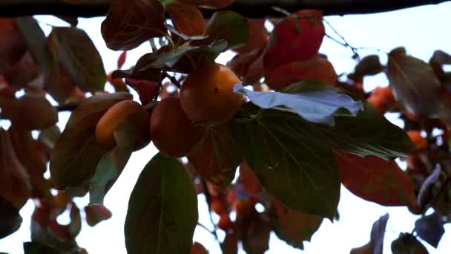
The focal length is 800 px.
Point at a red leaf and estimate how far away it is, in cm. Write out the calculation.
Location: (375, 180)
Opposite edges: (335, 160), (415, 198)
Apparent size = √((415 − 335)² + (198 − 160)²) = 89 px
Real size ≈ 9.0 cm
Depth = focal length × real size / apparent size = 800 × 9.0 / 89 = 80.9 cm
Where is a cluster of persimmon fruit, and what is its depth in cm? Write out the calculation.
Location: (178, 112)
Opposite edges: (99, 143), (240, 82)
Apparent size = √((240 − 99)² + (143 − 82)²) = 154 px
Real size ≈ 12.5 cm
Depth = focal length × real size / apparent size = 800 × 12.5 / 154 = 64.9 cm
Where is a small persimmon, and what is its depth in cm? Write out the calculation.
Location: (210, 94)
Opposite edges: (199, 123), (221, 64)
Apparent size = √((221 − 199)² + (123 − 64)²) = 63 px
Real size ≈ 4.9 cm
Depth = focal length × real size / apparent size = 800 × 4.9 / 63 = 62.2 cm
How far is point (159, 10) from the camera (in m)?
0.680
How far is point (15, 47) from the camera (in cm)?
102.4
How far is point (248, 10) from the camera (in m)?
0.924
